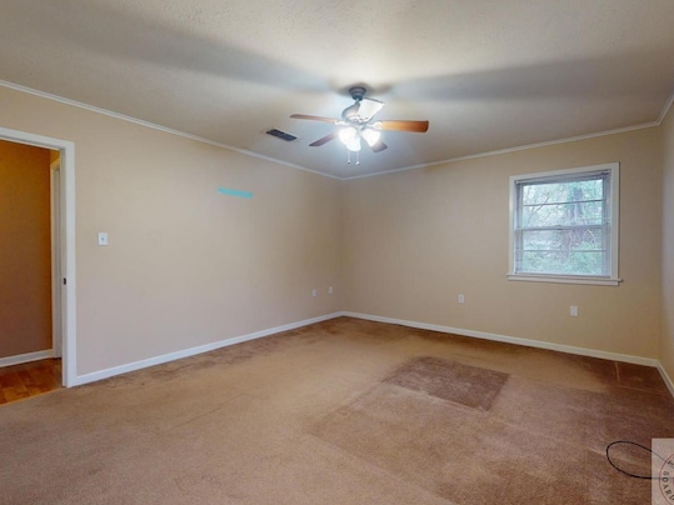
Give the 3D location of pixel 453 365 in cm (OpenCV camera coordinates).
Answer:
(122, 119, 335)

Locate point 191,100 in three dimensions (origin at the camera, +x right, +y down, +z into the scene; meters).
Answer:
(-1.27, -1.33, 2.85)

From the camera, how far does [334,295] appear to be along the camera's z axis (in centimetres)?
575

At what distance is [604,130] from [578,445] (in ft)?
10.6

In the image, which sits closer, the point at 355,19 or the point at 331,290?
the point at 355,19

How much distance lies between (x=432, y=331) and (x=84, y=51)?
15.4 feet

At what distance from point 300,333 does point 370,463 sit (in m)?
2.94

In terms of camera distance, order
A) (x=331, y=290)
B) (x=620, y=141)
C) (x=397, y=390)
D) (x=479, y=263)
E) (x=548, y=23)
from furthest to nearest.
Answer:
(x=331, y=290) → (x=479, y=263) → (x=620, y=141) → (x=397, y=390) → (x=548, y=23)

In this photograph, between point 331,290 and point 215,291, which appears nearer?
point 215,291

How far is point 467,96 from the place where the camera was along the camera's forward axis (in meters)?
2.70

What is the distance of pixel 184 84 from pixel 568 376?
168 inches

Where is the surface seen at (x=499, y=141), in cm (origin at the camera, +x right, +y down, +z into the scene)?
(195, -132, 382)

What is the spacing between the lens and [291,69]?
2336mm

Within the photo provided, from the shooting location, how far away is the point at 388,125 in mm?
2605

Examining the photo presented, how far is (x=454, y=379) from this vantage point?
3001 millimetres

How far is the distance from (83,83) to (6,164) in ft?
6.22

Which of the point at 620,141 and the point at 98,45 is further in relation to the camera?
the point at 620,141

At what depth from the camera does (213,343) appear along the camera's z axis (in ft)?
13.0

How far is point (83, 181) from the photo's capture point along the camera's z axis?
2966 millimetres

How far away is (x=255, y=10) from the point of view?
5.89 feet

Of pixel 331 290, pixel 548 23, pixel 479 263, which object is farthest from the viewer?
pixel 331 290

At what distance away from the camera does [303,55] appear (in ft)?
7.14

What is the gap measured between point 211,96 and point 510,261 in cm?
384
